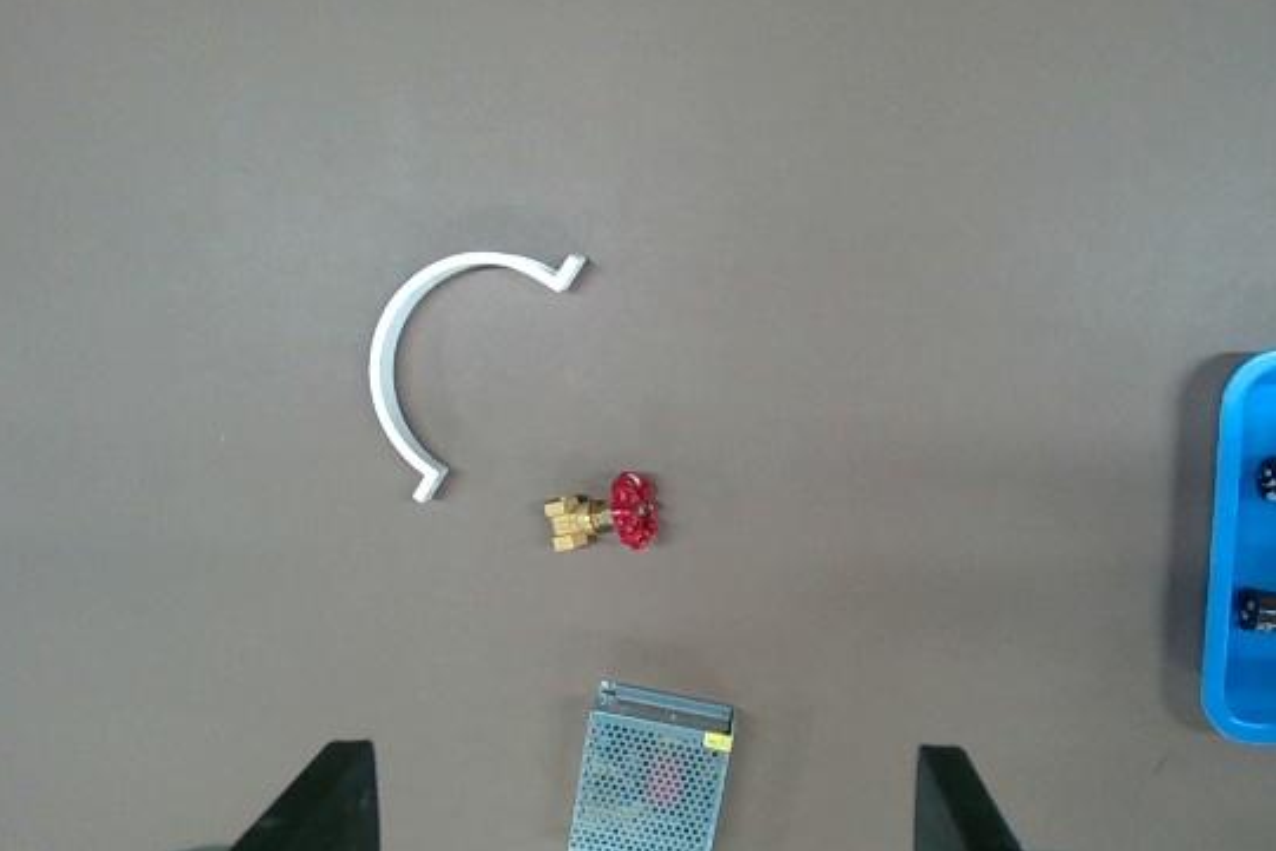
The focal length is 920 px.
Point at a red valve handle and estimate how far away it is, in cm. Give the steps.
Location: (635, 505)
Endpoints: (634, 472), (634, 548)
Apparent size = 548 - 472 = 76 px
Actual size: about 5.0 cm
Distance = focal length * actual size / apparent size = 920 * 5.0 / 76 = 60.5 cm
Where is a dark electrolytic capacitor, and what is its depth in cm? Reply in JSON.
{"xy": [1265, 611], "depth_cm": 60.0}
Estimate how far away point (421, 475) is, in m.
0.646
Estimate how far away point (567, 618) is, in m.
0.653
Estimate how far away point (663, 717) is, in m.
0.631
